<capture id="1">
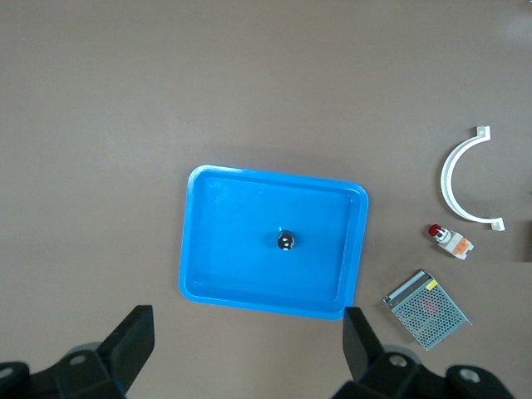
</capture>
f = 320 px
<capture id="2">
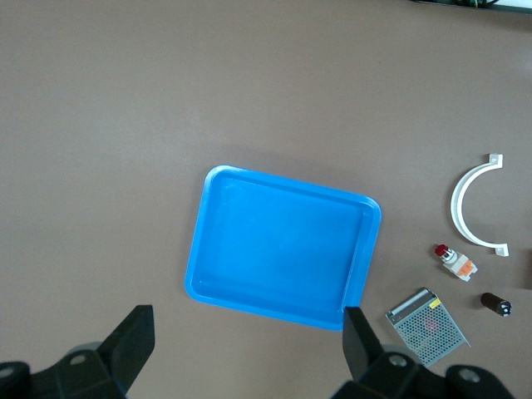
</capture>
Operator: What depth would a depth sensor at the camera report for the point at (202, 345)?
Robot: 25.5 inches
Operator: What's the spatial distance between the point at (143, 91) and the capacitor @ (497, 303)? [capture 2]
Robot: 30.8 inches
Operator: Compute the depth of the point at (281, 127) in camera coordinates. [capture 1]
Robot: 24.0 inches
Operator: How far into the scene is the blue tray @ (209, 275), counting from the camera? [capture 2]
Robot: 25.0 inches
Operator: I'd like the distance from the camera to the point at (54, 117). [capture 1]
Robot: 24.2 inches
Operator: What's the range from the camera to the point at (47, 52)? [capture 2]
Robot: 23.6 inches
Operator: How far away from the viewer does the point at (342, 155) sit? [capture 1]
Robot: 24.2 inches
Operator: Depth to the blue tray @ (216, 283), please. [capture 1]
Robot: 25.2 inches
